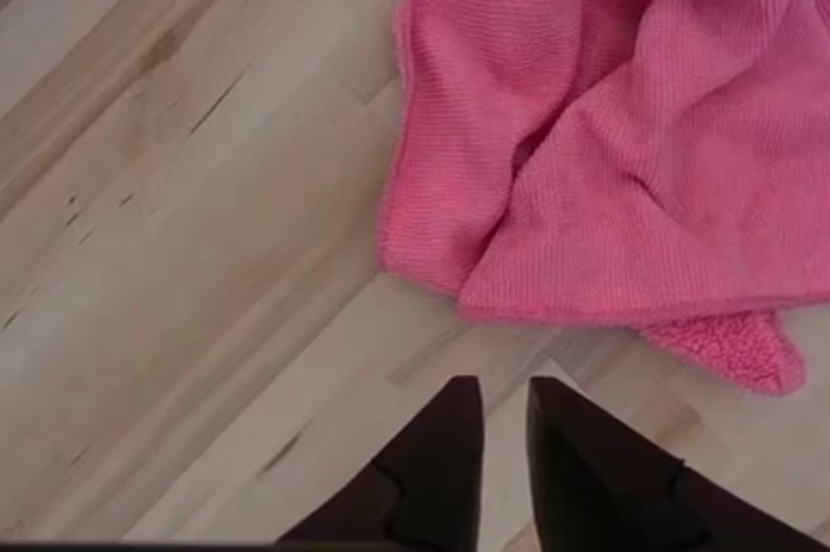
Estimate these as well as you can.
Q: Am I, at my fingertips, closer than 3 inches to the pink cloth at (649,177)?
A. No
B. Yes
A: A
